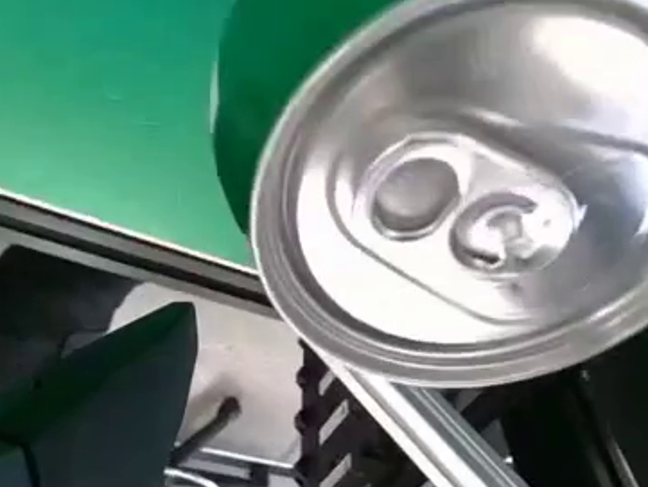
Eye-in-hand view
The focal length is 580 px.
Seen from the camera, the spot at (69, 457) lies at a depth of 7cm.
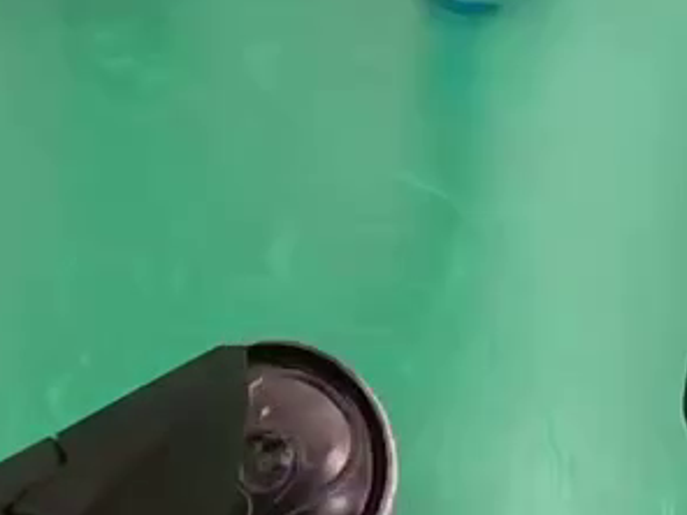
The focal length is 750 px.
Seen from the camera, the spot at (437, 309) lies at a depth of 33cm.
